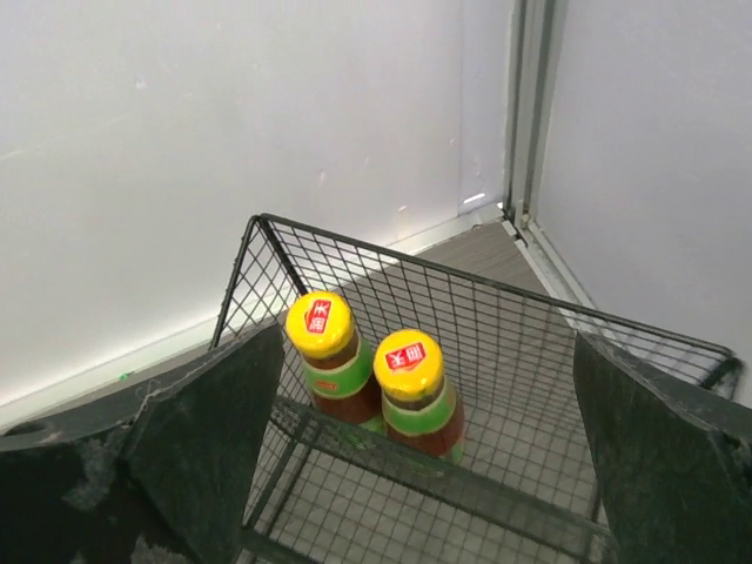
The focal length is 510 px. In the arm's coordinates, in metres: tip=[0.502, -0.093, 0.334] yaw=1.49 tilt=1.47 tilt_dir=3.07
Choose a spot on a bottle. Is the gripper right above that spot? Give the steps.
Bottle: pixel (423, 405)
Spot straight below the gripper: (470, 518)
Gap right in the image ≈ -0.014 m
Gap up in the image ≈ 0.021 m
Image right, in the arm's axes = (cos(yaw), sin(yaw)) = (cos(1.49), sin(1.49)) = (0.081, 0.997)
Image up, in the arm's axes = (-sin(yaw), cos(yaw)) = (-0.997, 0.081)
Move = gap right × image right + gap up × image up = -0.014 × (0.081, 0.997) + 0.021 × (-0.997, 0.081) = (-0.022, -0.012) m
Target = tip + move = (0.502, -0.093) + (-0.022, -0.012) = (0.480, -0.105) m
Distance to move = √((-0.022)² + (-0.012)²) = 0.025 m
Lined up (within 0.02 m)? 0.025 ≥ 0.02, so no
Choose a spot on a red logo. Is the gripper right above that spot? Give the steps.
Red logo: pixel (402, 358)
Spot straight below the gripper: (470, 518)
Gap right in the image ≈ -0.021 m
Gap up in the image ≈ 0.034 m
Image right, in the arm's axes = (cos(yaw), sin(yaw)) = (cos(1.49), sin(1.49)) = (0.081, 0.997)
Image up, in the arm's axes = (-sin(yaw), cos(yaw)) = (-0.997, 0.081)
Move = gap right × image right + gap up × image up = -0.021 × (0.081, 0.997) + 0.034 × (-0.997, 0.081) = (-0.036, -0.018) m
Target = tip + move = (0.502, -0.093) + (-0.036, -0.018) = (0.466, -0.111) m
Distance to move = √((-0.036)² + (-0.018)²) = 0.040 m
Lined up (within 0.02 m)? 0.040 ≥ 0.02, so no
